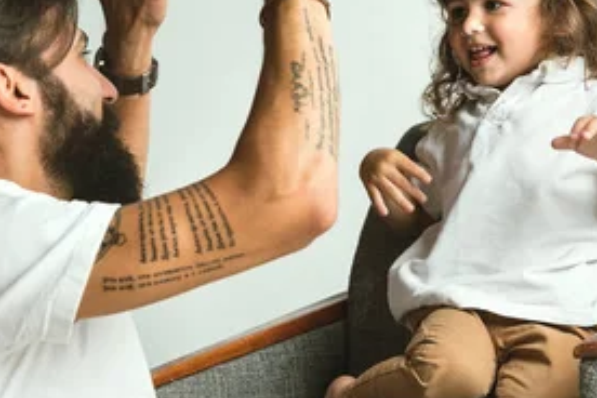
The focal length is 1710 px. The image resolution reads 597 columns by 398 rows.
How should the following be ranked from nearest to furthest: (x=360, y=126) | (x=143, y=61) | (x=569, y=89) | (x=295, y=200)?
1. (x=295, y=200)
2. (x=143, y=61)
3. (x=569, y=89)
4. (x=360, y=126)

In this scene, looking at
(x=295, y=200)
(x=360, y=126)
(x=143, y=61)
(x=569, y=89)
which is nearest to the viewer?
(x=295, y=200)

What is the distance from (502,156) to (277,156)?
1.01 metres

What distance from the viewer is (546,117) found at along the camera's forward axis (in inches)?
97.4

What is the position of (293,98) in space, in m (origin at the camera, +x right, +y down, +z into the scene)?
(0.00, -0.09, 1.54)

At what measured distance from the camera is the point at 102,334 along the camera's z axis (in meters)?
1.73

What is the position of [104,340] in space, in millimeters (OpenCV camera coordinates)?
(-194, 142, 1735)

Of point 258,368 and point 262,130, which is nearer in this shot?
point 262,130

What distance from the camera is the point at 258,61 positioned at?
339 cm

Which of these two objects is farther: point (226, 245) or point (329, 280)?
point (329, 280)

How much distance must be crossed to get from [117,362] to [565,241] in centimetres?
86

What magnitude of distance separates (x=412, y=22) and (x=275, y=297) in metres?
0.60

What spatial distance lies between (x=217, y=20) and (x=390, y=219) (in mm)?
939

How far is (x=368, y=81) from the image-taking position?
3.30 metres

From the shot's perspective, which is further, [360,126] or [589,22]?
[360,126]

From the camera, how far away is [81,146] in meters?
1.77

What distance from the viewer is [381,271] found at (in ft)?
8.69

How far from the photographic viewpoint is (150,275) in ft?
5.02

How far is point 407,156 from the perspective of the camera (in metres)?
2.66

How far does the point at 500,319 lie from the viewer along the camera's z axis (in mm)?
2385

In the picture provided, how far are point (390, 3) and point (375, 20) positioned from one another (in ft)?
0.15

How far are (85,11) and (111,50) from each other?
152 cm

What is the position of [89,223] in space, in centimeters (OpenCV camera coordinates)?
(-18, 2, 153)
